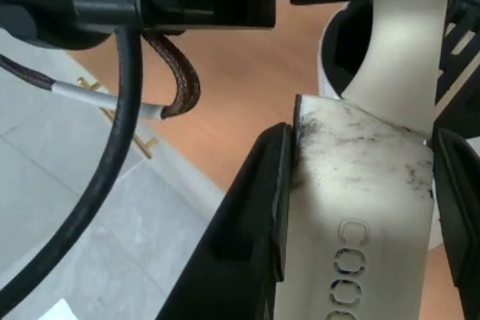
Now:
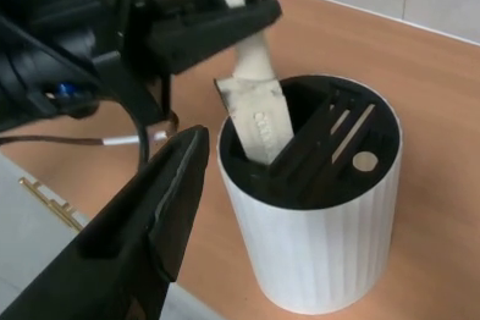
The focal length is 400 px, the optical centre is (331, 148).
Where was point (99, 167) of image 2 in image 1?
[159, 75]
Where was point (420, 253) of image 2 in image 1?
out of view
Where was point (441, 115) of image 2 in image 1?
out of view
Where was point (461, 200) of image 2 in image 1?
out of view
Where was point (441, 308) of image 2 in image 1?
out of view
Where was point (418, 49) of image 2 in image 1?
out of view
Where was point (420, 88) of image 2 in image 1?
out of view
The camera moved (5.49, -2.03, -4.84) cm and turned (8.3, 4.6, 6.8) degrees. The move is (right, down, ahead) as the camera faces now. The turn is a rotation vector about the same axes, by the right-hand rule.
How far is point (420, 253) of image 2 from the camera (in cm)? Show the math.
In image 1: out of view, so can't triangulate
Depth ≈ 46.9 cm
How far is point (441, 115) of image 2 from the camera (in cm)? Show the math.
In image 1: out of view, so can't triangulate
Depth ≈ 61.4 cm
